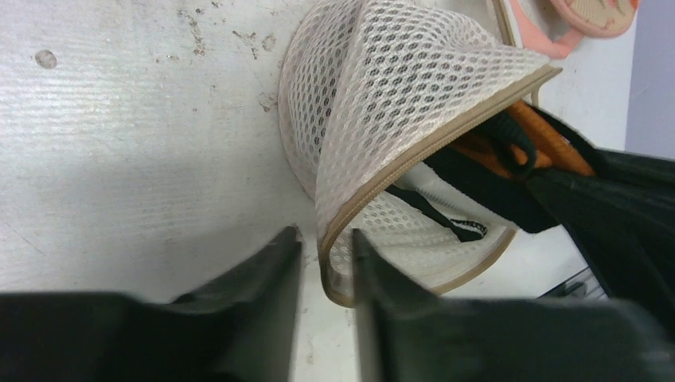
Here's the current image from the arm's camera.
Query: To centre the pink strap at (556, 49) by extending the frame, which side should I extend, right or left?
1: right
2: left
Result: 1
Query: Suppose a hand presses on the camera-view right side of the pink strap at (556, 49) and shoves it sideways; will the pink strap at (556, 49) go toward the gripper or away from the gripper?
1: toward the gripper
2: away from the gripper
Result: 1
